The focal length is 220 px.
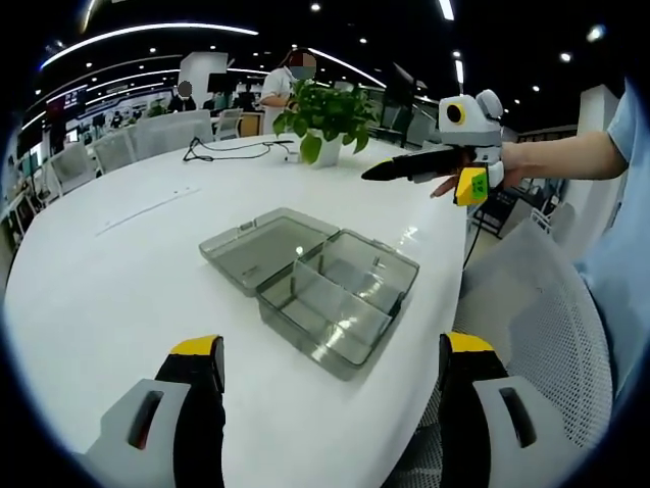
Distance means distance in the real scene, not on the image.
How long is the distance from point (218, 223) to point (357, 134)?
0.507m

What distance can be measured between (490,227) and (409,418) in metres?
3.231

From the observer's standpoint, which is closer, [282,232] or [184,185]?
[282,232]

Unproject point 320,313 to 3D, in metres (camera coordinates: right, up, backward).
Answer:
(-0.005, -0.076, -0.226)

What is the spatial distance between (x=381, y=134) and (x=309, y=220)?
1935 mm

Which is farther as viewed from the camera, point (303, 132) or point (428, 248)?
point (303, 132)

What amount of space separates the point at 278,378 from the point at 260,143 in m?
1.014

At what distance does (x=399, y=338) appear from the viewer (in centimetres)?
21.2

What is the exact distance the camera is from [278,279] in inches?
8.34

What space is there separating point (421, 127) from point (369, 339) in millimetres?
5749

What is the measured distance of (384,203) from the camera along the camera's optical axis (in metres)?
0.515

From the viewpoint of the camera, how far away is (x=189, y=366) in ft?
0.220

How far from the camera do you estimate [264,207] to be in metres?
0.407

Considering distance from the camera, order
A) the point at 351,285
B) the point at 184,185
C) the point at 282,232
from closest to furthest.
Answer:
the point at 351,285
the point at 282,232
the point at 184,185

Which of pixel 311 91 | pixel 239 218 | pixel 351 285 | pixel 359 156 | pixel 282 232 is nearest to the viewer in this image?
pixel 351 285

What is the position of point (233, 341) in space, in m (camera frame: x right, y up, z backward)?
(-0.090, -0.095, -0.181)

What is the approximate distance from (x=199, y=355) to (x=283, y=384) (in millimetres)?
111

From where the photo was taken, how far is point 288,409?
0.451 feet

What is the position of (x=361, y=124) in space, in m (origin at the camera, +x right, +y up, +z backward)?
(0.113, 0.373, -0.590)

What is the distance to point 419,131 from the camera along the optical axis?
14.853 feet

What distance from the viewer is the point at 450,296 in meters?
0.275

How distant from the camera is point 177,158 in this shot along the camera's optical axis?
661 mm

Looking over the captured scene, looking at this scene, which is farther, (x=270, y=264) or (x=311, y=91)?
(x=311, y=91)
